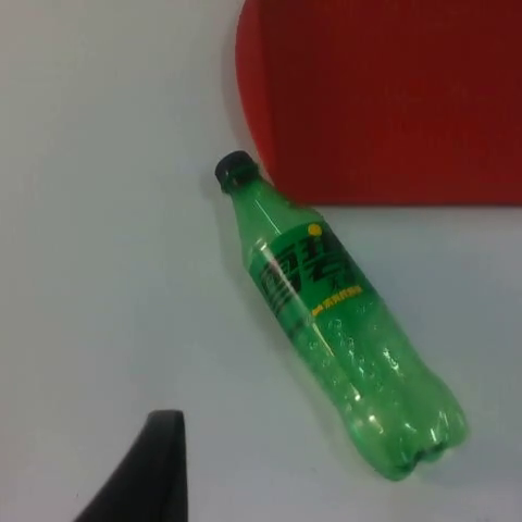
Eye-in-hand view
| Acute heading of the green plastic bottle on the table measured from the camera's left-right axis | 58° |
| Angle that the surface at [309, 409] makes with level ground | 0° |
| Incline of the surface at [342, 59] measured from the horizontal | 3° |
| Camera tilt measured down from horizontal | 58° |
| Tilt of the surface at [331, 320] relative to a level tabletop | 22° |
